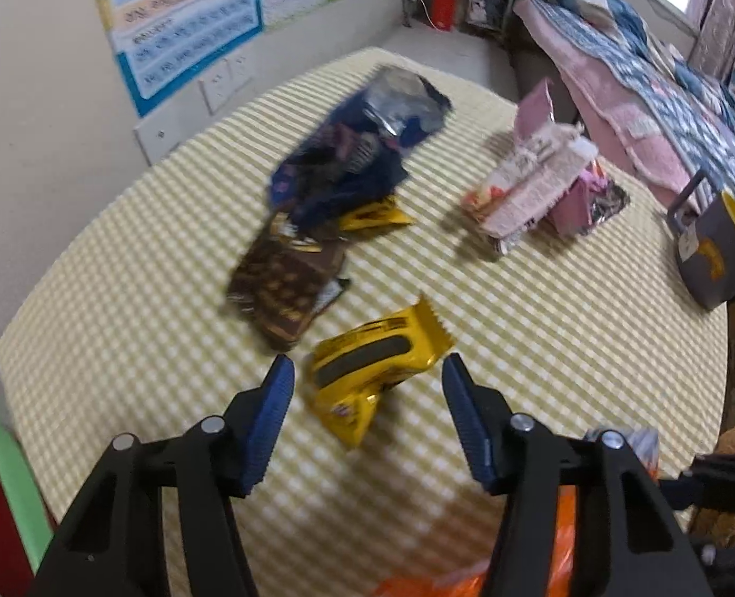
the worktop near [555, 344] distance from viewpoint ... 16.9 cm
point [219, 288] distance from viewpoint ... 17.6 cm
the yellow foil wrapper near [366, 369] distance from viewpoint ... 12.1 cm
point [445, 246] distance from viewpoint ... 19.6 cm
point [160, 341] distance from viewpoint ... 15.9 cm
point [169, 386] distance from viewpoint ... 14.8 cm
